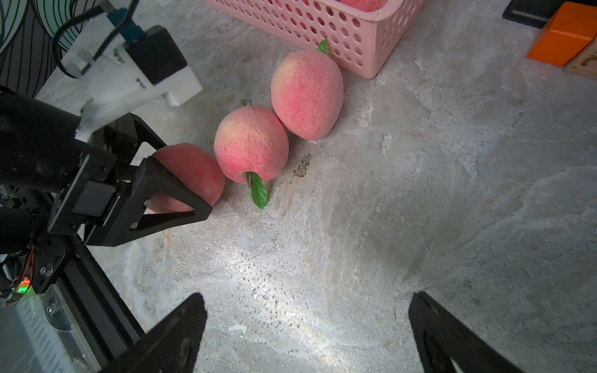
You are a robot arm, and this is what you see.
What two moves in the plane perpendicular to the gripper's axis would put the TCP in line with the leafed peach at 251,142? Answer: 4.7 centimetres to the left; 3.5 centimetres up
What two moves in the plane perpendicular to the gripper's axis would put the TCP in line with the pink basket at 361,66? Answer: 6.1 centimetres to the right; 9.4 centimetres up
What's the remaining forward stroke to the leafed peach at 251,142? Answer: 12.2 centimetres
